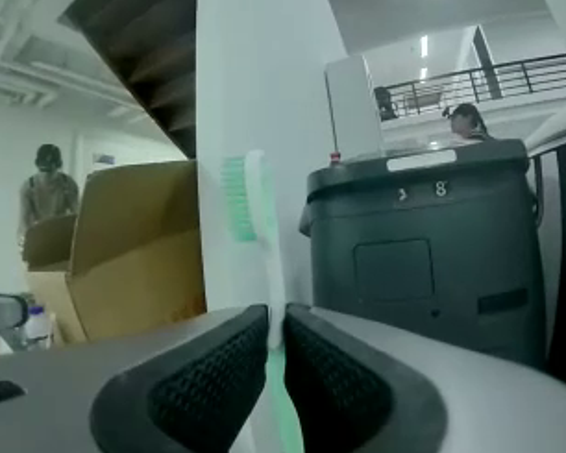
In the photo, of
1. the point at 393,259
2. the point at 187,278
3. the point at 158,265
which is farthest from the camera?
the point at 187,278

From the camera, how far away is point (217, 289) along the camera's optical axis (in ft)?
2.24

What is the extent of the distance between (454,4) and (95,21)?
6.79 m

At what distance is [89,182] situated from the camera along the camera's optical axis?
42.7cm

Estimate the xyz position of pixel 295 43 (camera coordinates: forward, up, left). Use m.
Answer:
(1.189, 0.904, -0.062)

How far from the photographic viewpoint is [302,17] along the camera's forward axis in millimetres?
1374

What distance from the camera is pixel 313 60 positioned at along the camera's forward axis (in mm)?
1462

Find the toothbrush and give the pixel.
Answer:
(263,202)

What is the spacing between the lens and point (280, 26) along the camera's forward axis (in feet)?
3.38

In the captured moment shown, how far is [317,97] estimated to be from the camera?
143.8cm

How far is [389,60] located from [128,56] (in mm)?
6158

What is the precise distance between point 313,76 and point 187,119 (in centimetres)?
121.2

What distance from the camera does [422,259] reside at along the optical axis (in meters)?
0.54

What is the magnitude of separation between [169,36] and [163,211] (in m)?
1.64

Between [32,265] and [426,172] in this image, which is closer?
[426,172]

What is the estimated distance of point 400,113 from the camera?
19.149 ft

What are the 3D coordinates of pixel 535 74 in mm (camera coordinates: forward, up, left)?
(4014, 2819, -5322)

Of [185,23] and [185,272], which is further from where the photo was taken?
[185,23]
